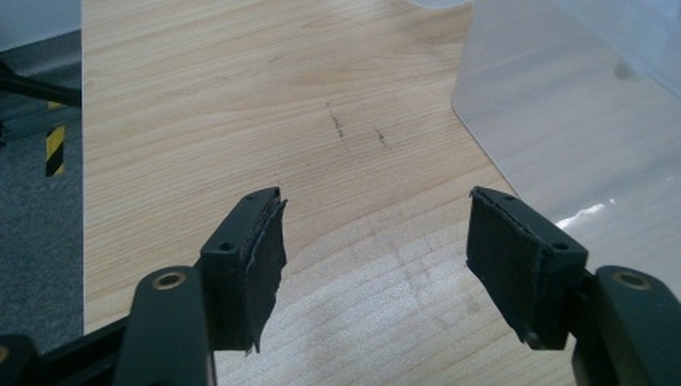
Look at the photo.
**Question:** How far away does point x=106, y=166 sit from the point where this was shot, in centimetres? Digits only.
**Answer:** 20.5

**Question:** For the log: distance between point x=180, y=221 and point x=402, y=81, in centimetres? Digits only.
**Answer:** 15.6

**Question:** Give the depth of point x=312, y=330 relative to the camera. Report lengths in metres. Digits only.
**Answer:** 0.153

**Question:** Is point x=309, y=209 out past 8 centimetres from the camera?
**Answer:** Yes.

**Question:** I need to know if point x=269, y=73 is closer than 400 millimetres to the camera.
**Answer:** Yes.

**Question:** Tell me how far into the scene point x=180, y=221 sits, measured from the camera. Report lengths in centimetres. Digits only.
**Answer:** 18.4

